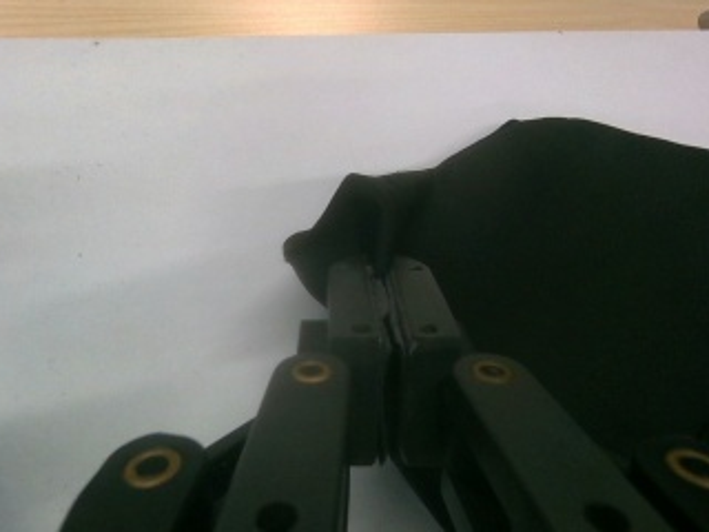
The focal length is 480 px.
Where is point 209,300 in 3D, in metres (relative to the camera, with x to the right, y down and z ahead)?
(-0.042, 0.010, 0.137)

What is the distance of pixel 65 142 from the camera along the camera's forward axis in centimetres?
15.0

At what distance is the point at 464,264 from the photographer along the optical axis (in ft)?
0.484

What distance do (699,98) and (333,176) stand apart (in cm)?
18.1

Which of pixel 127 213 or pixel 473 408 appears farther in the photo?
pixel 127 213

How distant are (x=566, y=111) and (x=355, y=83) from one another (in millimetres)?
90

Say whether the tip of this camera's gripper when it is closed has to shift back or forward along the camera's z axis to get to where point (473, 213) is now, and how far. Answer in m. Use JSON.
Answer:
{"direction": "forward", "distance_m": 0.048}

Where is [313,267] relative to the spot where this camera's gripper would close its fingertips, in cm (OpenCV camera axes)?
(-1.3, -0.7, 0.2)

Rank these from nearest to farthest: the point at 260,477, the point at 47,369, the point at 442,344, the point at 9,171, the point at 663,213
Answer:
the point at 260,477 → the point at 442,344 → the point at 47,369 → the point at 9,171 → the point at 663,213

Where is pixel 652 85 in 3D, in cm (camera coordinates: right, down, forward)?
(13.5, -8.2, 22.4)

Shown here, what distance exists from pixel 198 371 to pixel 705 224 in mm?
181

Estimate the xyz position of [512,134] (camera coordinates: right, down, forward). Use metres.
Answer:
(0.060, -0.050, 0.186)

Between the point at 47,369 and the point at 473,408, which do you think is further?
the point at 47,369

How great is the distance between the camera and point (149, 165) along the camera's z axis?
153 mm

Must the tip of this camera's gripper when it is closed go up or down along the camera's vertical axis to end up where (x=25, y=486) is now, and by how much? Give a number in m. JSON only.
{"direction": "down", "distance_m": 0.044}

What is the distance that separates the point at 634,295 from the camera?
0.161 metres

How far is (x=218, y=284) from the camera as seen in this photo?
13.9cm

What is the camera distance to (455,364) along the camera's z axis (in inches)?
2.86

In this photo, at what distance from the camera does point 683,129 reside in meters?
0.214

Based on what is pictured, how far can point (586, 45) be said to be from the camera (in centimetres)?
22.8

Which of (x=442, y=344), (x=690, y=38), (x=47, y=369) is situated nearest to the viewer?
(x=442, y=344)

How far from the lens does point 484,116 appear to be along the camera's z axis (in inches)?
7.62

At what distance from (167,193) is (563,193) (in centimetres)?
13.6

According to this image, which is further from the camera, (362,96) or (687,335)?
(362,96)

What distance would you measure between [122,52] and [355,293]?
144 mm

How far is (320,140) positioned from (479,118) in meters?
0.066

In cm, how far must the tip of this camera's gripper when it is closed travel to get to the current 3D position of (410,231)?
4.0
